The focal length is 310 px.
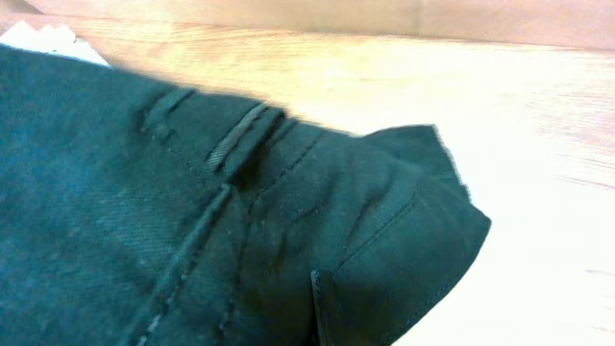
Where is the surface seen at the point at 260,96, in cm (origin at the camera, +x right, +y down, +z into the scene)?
(-6.6, -11.2, 46.8)

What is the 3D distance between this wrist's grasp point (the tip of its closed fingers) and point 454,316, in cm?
28.5

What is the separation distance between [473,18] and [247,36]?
335 mm

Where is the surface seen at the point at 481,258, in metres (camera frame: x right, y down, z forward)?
(0.185, 0.090, 0.322)

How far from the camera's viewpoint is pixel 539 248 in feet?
1.028

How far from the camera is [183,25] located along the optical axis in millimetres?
568

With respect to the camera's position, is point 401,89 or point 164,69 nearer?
point 401,89

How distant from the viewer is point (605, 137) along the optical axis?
0.333 m

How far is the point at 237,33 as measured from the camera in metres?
0.526

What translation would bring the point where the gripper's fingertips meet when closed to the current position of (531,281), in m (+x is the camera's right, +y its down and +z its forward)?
(0.225, 0.074, 0.210)

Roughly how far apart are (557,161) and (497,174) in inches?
2.45

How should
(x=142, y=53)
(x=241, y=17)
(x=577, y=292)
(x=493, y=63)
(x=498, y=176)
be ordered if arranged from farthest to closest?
(x=142, y=53), (x=241, y=17), (x=493, y=63), (x=498, y=176), (x=577, y=292)

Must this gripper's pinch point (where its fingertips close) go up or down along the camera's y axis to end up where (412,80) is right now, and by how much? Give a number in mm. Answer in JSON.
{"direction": "up", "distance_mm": 157}

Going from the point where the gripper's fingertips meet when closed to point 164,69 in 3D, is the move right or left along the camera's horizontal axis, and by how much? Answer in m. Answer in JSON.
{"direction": "left", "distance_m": 0.243}

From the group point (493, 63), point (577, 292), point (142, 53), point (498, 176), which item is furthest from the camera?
point (142, 53)

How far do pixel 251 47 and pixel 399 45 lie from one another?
23.2 cm

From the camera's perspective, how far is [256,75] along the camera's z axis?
0.484 meters

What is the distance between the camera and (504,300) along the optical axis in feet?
1.002

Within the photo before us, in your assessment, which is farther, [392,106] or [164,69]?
[164,69]

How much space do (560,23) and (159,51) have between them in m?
0.592

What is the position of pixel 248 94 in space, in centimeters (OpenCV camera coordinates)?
(-8.6, -11.7, 47.4)

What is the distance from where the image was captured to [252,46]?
19.98 inches

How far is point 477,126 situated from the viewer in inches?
14.63

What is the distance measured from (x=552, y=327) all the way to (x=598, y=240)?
3.83 inches

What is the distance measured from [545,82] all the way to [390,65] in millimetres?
184

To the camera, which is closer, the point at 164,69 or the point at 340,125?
the point at 340,125

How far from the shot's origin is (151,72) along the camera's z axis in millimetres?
547
